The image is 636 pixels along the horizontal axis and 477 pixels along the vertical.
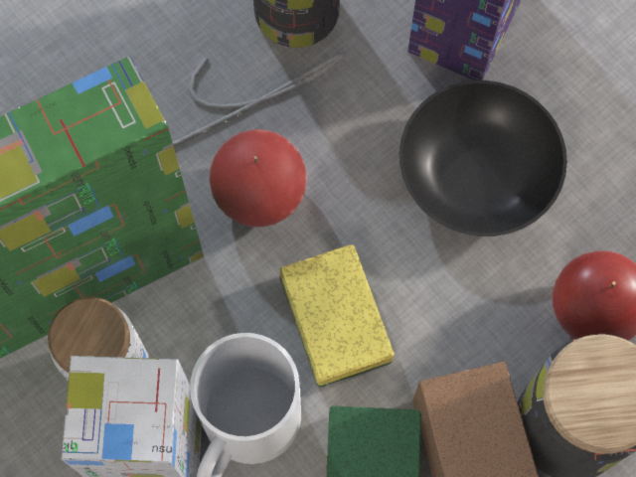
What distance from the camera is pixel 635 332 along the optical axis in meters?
1.00

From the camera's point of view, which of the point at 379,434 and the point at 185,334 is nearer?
the point at 379,434

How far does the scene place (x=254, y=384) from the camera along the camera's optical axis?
1.03 m

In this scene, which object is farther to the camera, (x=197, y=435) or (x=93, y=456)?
(x=197, y=435)

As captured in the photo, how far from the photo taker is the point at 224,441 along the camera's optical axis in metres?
0.93

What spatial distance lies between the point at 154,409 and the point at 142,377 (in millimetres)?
23

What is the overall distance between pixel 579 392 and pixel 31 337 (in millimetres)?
430

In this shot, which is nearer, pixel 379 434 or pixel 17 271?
pixel 17 271

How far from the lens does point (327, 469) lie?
3.214 ft

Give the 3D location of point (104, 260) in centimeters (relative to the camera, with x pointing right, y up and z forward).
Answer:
(-15.7, -1.6, 96.5)

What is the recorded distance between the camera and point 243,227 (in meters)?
1.08

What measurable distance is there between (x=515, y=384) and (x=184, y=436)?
0.935 ft

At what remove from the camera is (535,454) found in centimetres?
98.6

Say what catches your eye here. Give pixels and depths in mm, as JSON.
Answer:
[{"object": "jar", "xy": [582, 407], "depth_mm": 897}, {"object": "box", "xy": [130, 418], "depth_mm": 835}]

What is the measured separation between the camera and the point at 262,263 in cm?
106.9

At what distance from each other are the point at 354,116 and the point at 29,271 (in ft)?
1.09

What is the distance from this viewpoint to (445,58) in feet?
3.63

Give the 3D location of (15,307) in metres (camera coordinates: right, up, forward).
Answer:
(-0.222, -0.051, 0.959)
